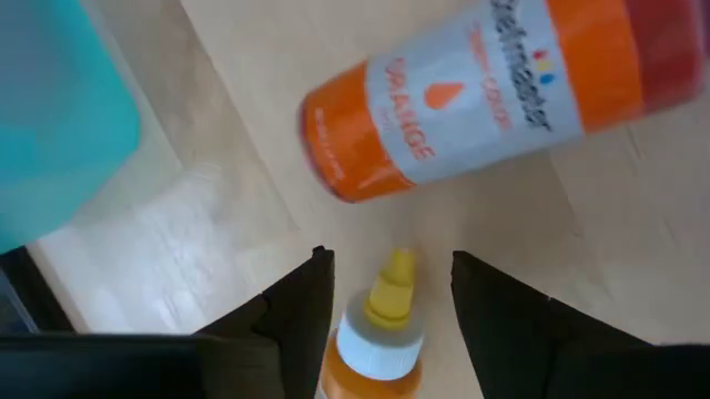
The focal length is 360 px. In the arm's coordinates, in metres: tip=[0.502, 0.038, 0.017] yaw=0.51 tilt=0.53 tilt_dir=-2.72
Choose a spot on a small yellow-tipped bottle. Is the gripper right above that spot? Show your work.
Small yellow-tipped bottle: pixel (375, 331)
Where the gripper would land: (405, 252)
Offset right in the image ≈ 0.000 m
Offset up in the image ≈ -0.018 m
Image right, in the arm's axes = (cos(yaw), sin(yaw)) = (cos(0.51), sin(0.51)) = (0.873, 0.488)
Image up, in the arm's axes = (-sin(yaw), cos(yaw)) = (-0.488, 0.873)
Move = offset right · image right + offset up · image up = 0.000 · (0.873, 0.488) + (-0.018) · (-0.488, 0.873) = (0.009, -0.016) m
Target = tip + move = (0.502, 0.038) + (0.009, -0.016) = (0.511, 0.022) m
Distance to move = √(0.009² + (-0.016)²) = 0.018 m
Lined up (within 0.02 m)? 0.018 < 0.02, so yes
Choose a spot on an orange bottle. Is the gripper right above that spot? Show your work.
Orange bottle: pixel (487, 94)
Where the gripper would land: (405, 252)
Offset right in the image ≈ 0.027 m
Offset up in the image ≈ 0.050 m
Image right, in the arm's axes = (cos(yaw), sin(yaw)) = (cos(0.51), sin(0.51)) = (0.873, 0.488)
Image up, in the arm's axes = (-sin(yaw), cos(yaw)) = (-0.488, 0.873)
Move = offset right · image right + offset up · image up = 0.027 · (0.873, 0.488) + 0.050 · (-0.488, 0.873) = (-0.001, 0.057) m
Target = tip + move = (0.502, 0.038) + (-0.001, 0.057) = (0.501, 0.095) m
Distance to move = √((-0.001)² + 0.057²) = 0.057 m
Lined up (within 0.02 m)? 0.057 ≥ 0.02, so no
